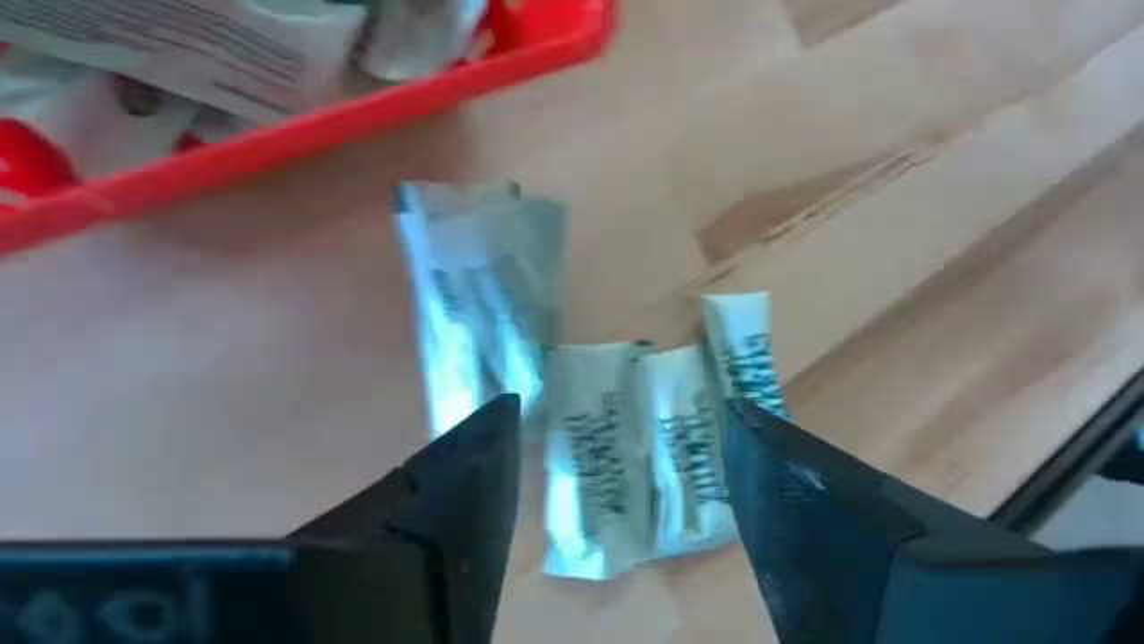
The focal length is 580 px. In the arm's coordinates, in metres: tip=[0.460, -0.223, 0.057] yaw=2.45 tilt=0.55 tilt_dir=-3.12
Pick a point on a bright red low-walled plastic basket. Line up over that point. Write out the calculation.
Bright red low-walled plastic basket: pixel (533, 29)
Where the gripper would land: (549, 403)
Offset right in the picture ≈ -0.018 m
Offset up in the picture ≈ 0.073 m
Picture right, in the arm's axes = (cos(yaw), sin(yaw)) = (cos(2.45), sin(2.45)) = (-0.770, 0.638)
Picture up, in the arm's axes = (-sin(yaw), cos(yaw)) = (-0.638, -0.770)
Move = offset right × picture right + offset up × picture up = -0.018 × (-0.770, 0.638) + 0.073 × (-0.638, -0.770) = (-0.033, -0.068) m
New position = tip + move = (0.460, -0.223) + (-0.033, -0.068) = (0.427, -0.291) m
Length of the move = √((-0.033)² + (-0.068)²) = 0.076 m
Lined up already (within 0.02 m)? 0.076 ≥ 0.02, so no
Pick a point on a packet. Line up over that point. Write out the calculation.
Packet: pixel (597, 508)
Where the gripper would land: (549, 403)
Offset right in the picture ≈ 0.012 m
Offset up in the picture ≈ -0.027 m
Picture right, in the arm's axes = (cos(yaw), sin(yaw)) = (cos(2.45), sin(2.45)) = (-0.770, 0.638)
Picture up, in the arm's axes = (-sin(yaw), cos(yaw)) = (-0.638, -0.770)
Move = offset right × picture right + offset up × picture up = 0.012 × (-0.770, 0.638) + (-0.027) × (-0.638, -0.770) = (0.008, 0.028) m
New position = tip + move = (0.460, -0.223) + (0.008, 0.028) = (0.468, -0.195) m
Length of the move = √(0.008² + 0.028²) = 0.029 m
Lined up already (within 0.02 m)? 0.029 ≥ 0.02, so no
